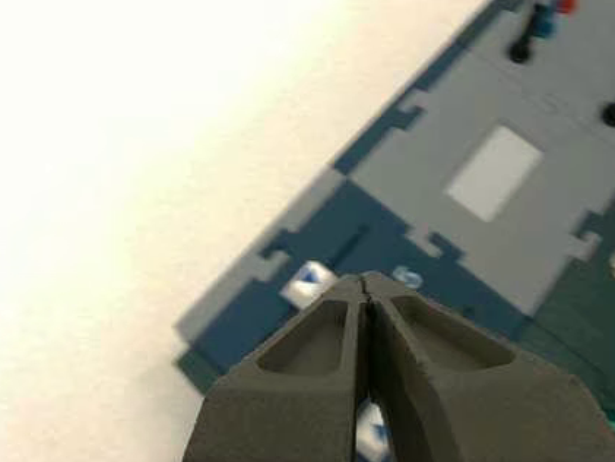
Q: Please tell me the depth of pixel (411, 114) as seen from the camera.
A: approximately 303 millimetres
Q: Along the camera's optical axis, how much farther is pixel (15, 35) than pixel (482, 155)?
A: approximately 122 millimetres
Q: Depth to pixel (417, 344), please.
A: approximately 98 millimetres
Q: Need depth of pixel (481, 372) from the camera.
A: approximately 88 millimetres
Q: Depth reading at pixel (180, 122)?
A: approximately 397 millimetres
